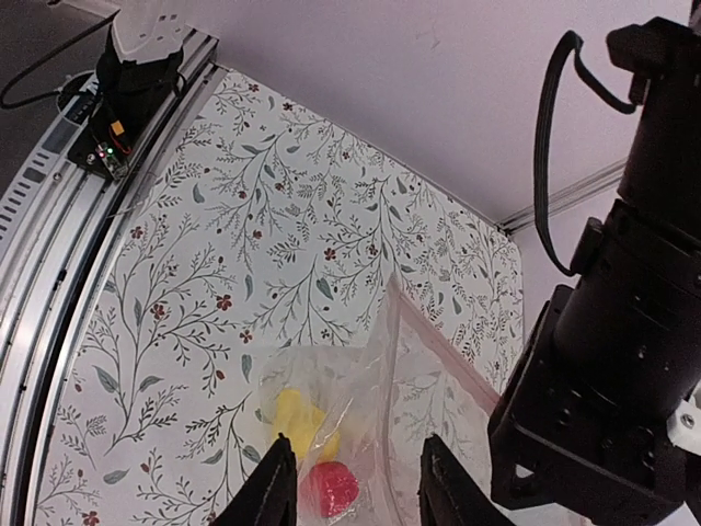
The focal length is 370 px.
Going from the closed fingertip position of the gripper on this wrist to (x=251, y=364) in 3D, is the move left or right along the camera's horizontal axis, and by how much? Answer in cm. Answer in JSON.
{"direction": "left", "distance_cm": 11.5}

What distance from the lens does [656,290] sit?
0.073 m

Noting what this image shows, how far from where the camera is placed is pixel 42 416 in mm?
256

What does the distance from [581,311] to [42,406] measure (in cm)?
42.6

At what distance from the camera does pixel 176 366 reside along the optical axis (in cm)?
35.3

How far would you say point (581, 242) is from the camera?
3.98 inches

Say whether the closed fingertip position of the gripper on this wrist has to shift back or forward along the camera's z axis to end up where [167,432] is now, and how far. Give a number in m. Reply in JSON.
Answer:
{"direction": "forward", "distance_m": 0.229}

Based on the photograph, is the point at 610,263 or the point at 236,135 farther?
the point at 236,135

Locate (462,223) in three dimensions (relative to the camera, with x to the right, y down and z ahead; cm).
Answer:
(21.4, -7.3, 70.1)

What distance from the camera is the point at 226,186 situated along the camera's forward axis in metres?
0.453

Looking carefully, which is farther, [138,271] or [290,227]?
[290,227]

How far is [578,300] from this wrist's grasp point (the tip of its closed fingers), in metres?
0.079

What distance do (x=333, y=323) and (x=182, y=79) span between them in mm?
414

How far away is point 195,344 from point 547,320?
0.351m

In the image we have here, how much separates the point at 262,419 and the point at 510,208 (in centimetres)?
69.1

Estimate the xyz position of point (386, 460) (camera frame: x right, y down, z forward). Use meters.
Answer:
(0.045, 0.265, 0.445)

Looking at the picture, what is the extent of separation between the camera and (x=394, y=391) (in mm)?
491

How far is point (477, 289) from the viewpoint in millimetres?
659

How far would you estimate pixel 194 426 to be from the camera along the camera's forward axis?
0.341 m

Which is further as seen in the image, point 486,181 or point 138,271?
point 486,181

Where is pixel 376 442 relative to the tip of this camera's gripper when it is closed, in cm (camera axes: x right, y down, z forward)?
(3.0, 18.4, 35.3)

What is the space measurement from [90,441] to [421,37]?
2.165 ft

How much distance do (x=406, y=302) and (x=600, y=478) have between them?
48.4 cm

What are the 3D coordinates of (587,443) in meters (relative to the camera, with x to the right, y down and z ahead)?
(0.063, 0.049, 0.078)

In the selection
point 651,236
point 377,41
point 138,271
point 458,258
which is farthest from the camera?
point 458,258

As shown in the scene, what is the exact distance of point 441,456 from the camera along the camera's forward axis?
0.079 meters

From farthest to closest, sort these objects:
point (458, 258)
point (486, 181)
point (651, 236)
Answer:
point (486, 181), point (458, 258), point (651, 236)
